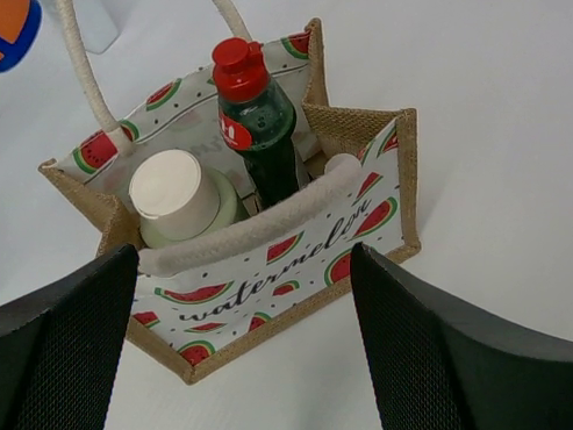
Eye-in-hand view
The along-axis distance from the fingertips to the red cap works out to 12.9 centimeters.
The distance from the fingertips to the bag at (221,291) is 12.4 centimeters.
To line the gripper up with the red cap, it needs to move 0.4 centimeters to the left.
